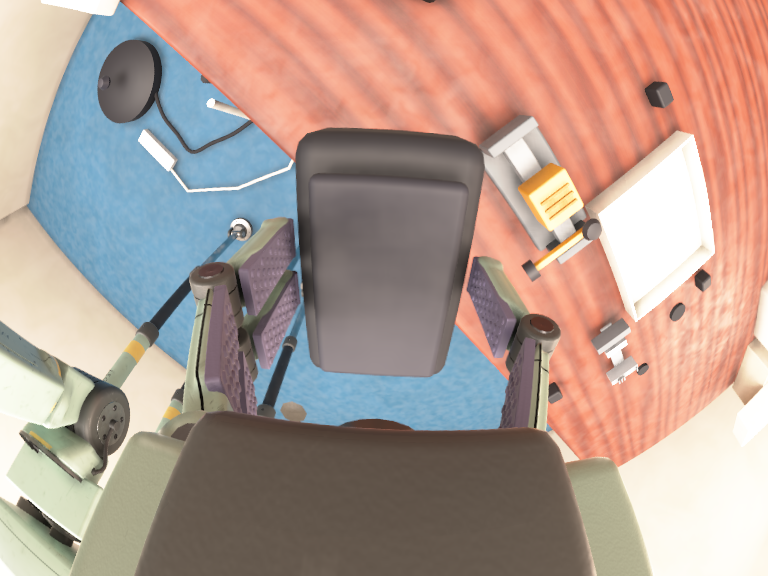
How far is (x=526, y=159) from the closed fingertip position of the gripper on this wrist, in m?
0.256

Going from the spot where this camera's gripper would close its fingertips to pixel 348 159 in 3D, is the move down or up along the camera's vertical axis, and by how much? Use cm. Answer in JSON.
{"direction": "up", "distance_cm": 4.7}

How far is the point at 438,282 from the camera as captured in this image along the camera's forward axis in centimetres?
12.9

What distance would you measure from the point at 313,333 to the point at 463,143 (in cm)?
11.5

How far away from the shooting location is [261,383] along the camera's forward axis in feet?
5.477

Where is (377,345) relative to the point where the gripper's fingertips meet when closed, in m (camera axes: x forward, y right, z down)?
(0.014, -0.002, 0.029)

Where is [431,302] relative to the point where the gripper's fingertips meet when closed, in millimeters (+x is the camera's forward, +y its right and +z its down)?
(1, 21, 8)

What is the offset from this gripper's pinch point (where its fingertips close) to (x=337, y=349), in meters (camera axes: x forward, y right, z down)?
(0.016, -0.022, 0.032)

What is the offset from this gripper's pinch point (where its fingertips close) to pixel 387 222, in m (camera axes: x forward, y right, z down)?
(-0.017, 0.002, -0.022)

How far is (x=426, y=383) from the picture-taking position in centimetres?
162.5

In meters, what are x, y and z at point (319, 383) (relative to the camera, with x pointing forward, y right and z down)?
(1.644, -0.348, 0.516)

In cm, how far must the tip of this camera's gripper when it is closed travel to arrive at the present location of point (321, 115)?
25.7

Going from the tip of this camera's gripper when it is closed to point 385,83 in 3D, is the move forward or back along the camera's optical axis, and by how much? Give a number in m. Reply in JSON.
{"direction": "forward", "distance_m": 0.150}

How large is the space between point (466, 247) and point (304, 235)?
0.070 m

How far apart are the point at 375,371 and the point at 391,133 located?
0.111 metres

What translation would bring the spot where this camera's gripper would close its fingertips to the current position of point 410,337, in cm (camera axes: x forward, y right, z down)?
(1.1, 1.3, 2.5)

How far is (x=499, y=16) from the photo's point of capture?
0.768 feet

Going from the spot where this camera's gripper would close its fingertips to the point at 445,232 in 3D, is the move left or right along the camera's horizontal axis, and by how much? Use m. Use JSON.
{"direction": "right", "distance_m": 0.024}

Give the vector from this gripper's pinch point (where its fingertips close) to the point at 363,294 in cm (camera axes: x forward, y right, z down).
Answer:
(0.0, -0.8, 0.5)

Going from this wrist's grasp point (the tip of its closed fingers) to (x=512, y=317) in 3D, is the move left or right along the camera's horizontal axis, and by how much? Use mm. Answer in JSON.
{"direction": "right", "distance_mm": 44}
